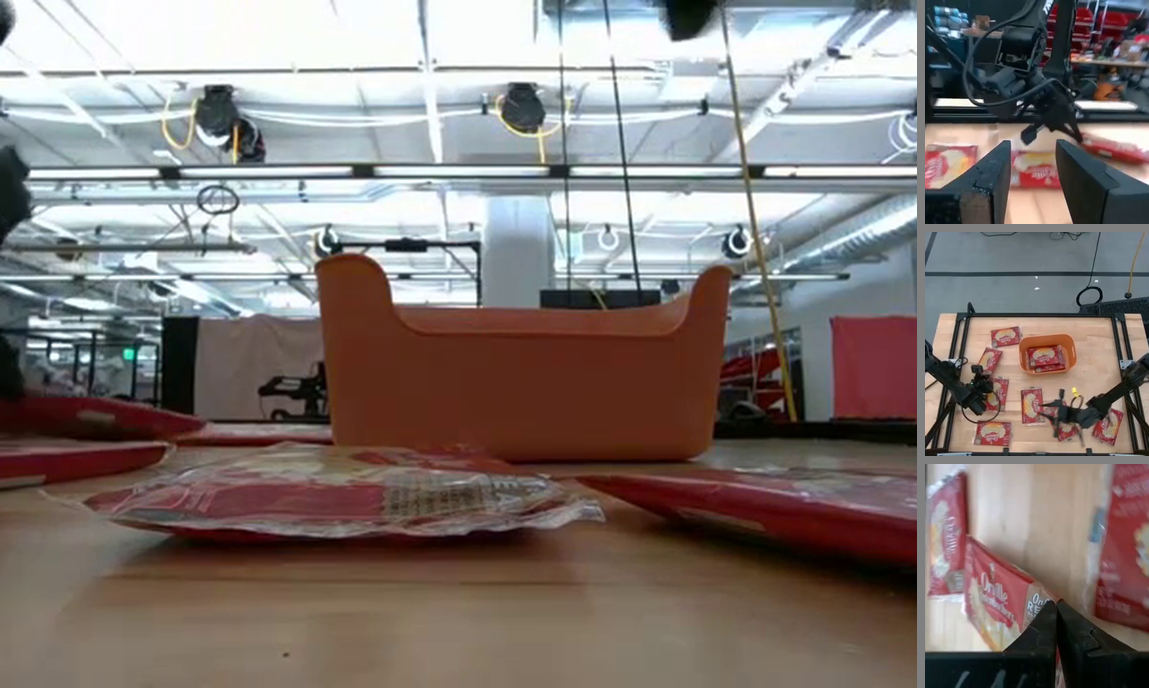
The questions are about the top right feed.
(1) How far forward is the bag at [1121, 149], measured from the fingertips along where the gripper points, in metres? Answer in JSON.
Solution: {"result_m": 0.287}
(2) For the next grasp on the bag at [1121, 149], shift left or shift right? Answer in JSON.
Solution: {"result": "right"}
